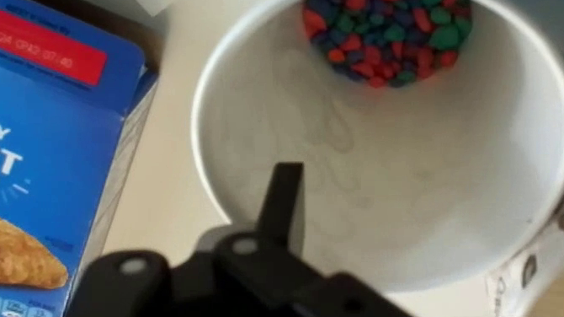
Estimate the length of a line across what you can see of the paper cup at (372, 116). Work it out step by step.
Physical span ≈ 8.6 cm
Edges: (250, 11), (522, 244)
Span in pixels = √((522 - 250)² + (244 - 11)²) = 358 px
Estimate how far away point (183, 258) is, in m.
0.31
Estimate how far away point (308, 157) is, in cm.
19.4
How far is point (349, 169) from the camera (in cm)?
19.9
